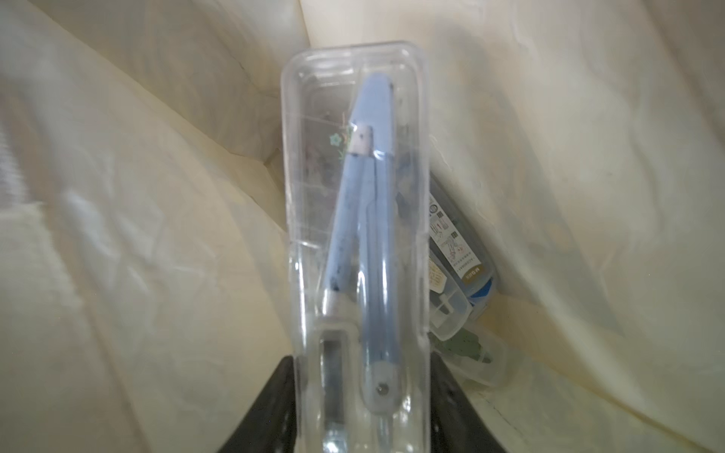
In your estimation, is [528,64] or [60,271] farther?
[528,64]

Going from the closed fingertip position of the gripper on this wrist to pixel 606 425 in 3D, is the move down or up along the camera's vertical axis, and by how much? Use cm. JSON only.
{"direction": "down", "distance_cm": 5.4}

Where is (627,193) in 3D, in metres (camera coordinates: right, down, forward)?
(0.095, -0.010, 0.090)

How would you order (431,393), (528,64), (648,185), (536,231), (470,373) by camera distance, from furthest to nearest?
(470,373) → (536,231) → (528,64) → (648,185) → (431,393)

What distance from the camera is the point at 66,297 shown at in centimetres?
7.6

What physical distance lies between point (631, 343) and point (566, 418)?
8.4 centimetres

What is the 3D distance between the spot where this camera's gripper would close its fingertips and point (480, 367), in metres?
0.190

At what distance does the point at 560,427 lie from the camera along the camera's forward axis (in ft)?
0.527

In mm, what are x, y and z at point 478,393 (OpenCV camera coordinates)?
(106, 142, 229)

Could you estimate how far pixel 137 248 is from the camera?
0.301ft

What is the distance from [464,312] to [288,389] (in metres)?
0.200

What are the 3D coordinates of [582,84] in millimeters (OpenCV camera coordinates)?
(81, -48, 93)

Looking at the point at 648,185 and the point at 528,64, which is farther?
the point at 528,64

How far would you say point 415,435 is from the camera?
6.3cm

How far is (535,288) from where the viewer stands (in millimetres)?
178

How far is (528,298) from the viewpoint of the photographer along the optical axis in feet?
0.635

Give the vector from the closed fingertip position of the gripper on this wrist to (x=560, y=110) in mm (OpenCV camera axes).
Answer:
(81, -94, 8)

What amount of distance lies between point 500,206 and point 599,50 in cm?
10.5

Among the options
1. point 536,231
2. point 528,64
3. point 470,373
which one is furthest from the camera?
point 470,373

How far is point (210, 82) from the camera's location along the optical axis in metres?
0.210

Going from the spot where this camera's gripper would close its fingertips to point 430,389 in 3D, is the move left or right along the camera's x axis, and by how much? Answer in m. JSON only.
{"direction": "right", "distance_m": 0.017}

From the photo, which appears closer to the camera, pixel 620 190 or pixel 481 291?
pixel 620 190

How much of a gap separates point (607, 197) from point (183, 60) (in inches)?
10.16

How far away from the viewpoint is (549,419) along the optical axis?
0.560 ft

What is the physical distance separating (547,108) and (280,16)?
0.181 meters

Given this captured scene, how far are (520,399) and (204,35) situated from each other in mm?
351

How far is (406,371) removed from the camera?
6.9cm
